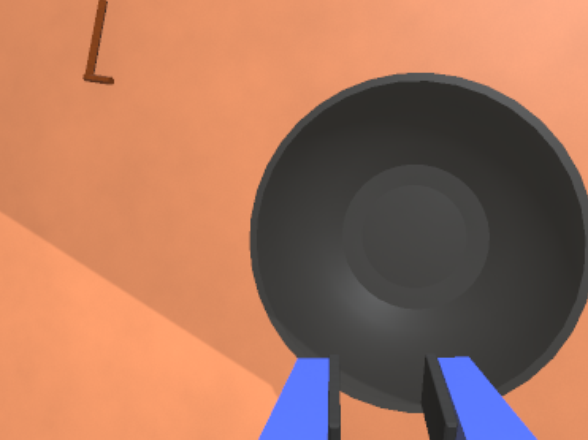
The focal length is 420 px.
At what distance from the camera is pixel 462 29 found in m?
0.18

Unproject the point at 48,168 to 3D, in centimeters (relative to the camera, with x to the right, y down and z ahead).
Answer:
(-14.4, -3.1, 26.0)

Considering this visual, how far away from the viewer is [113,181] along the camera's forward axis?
244 millimetres

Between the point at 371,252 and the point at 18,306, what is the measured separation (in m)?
0.22

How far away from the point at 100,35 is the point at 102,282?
0.461 ft

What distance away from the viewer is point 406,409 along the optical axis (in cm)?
14.4

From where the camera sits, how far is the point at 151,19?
9.29 inches

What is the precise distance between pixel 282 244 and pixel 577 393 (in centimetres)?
13.7

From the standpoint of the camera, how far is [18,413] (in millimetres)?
266

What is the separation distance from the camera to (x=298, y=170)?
0.572 feet

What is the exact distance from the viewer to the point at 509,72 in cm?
17.2

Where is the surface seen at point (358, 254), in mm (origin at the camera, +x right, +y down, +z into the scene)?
(31, 16, 191)

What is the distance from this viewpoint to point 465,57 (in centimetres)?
17.9

